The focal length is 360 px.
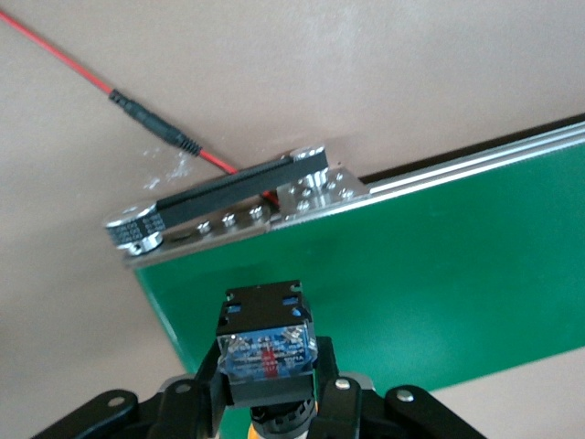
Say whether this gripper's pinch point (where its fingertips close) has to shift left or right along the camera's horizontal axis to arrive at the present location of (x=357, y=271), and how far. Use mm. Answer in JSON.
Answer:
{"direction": "right", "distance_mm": 46}

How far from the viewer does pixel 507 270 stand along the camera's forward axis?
8.33 inches

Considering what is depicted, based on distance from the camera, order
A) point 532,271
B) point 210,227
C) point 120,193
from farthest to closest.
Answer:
point 120,193 → point 532,271 → point 210,227

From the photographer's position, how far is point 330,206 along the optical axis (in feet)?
0.618

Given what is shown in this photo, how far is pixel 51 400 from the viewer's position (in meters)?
0.293

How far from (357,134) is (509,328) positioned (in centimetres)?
16.1

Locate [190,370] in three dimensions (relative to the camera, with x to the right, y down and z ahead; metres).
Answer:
(-0.065, 0.091, 0.218)

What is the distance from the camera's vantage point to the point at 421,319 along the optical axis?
8.55 inches

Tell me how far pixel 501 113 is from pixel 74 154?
0.288m

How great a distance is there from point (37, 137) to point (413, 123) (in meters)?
0.243

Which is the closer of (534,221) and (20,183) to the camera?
(534,221)

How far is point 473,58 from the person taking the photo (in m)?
0.230

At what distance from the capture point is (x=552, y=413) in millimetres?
378

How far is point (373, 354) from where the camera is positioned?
22.3 centimetres

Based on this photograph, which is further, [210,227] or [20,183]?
[20,183]

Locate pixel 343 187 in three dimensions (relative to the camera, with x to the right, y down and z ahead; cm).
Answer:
(2.8, -2.1, 20.7)

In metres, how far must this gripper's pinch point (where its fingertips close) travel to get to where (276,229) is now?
0.063

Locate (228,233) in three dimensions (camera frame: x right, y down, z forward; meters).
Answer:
(-0.035, 0.005, 0.187)

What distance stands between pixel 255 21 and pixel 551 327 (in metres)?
0.270

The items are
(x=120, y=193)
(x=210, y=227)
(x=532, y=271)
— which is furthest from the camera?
(x=120, y=193)

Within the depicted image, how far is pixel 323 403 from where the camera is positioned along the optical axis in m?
0.103

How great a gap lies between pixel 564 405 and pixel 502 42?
376 mm

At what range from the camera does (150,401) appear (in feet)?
0.384

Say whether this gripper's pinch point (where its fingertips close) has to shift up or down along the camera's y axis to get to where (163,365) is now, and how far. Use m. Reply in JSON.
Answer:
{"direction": "down", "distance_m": 0.056}

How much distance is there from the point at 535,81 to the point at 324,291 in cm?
20.4

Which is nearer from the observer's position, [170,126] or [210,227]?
[210,227]

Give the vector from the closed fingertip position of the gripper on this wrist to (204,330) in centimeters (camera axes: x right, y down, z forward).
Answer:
(-4.3, 0.0, 4.1)
